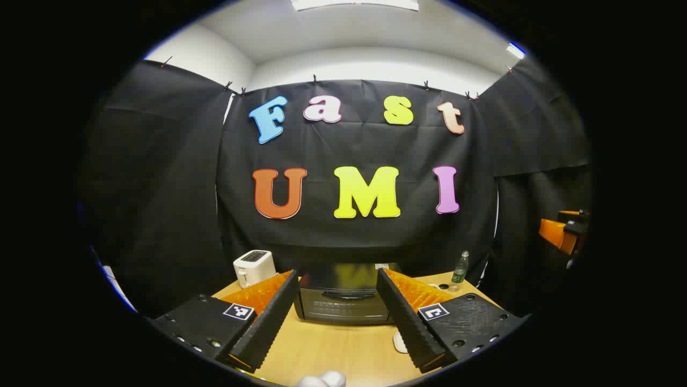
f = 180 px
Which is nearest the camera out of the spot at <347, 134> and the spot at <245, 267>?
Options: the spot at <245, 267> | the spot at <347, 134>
the spot at <245, 267>
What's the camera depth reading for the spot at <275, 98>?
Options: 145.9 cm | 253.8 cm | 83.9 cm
83.9 cm
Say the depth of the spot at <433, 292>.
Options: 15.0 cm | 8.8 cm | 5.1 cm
8.8 cm
